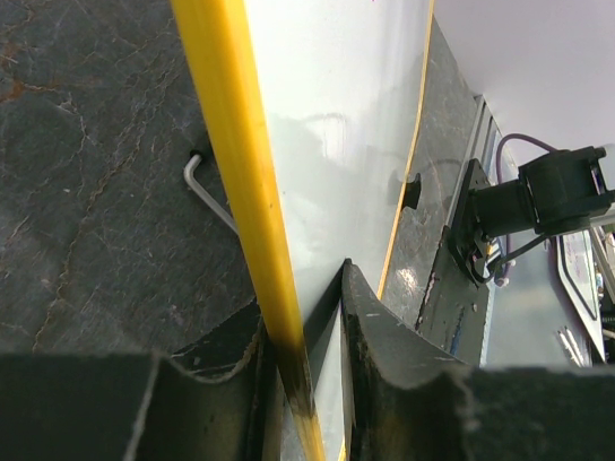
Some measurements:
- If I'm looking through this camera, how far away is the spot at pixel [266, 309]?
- Around 84 mm
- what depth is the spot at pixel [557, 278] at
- Around 844 mm
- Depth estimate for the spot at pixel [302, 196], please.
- Around 88 mm
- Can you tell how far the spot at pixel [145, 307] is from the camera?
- Around 204 mm
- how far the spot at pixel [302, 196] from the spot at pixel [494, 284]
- Around 542 mm
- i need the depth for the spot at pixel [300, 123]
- Around 82 mm
